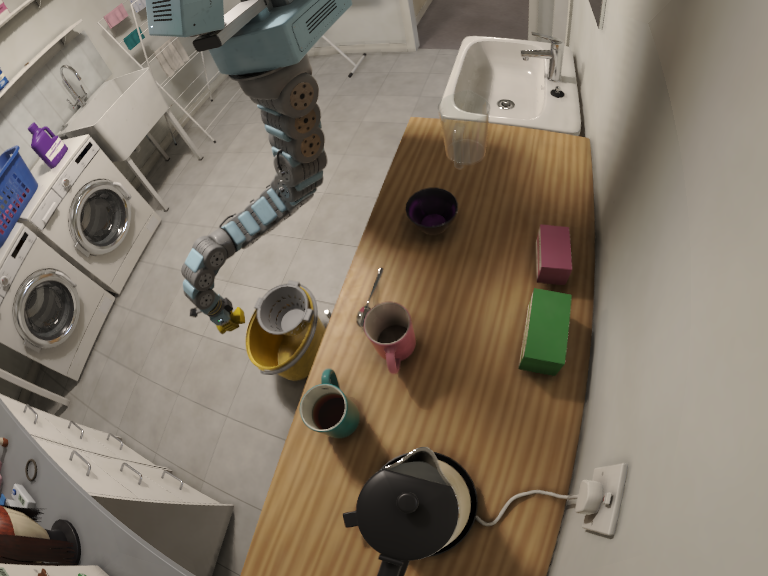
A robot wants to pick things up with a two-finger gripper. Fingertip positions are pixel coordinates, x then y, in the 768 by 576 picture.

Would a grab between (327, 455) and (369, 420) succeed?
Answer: No

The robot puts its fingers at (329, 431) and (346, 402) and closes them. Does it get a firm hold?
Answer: No

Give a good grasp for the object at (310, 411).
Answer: [[323, 437], [350, 395]]

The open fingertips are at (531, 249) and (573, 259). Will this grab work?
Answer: Yes

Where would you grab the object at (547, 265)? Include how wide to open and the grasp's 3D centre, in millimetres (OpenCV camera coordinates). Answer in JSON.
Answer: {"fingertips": [[532, 256], [572, 256]], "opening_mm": 85, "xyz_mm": [333, -62, 721]}

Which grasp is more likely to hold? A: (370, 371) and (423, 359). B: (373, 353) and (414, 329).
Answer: B

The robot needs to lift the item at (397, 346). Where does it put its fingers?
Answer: [[372, 350], [416, 321]]

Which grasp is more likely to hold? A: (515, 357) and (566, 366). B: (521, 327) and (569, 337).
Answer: B

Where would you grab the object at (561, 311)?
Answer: [[521, 326], [569, 335]]

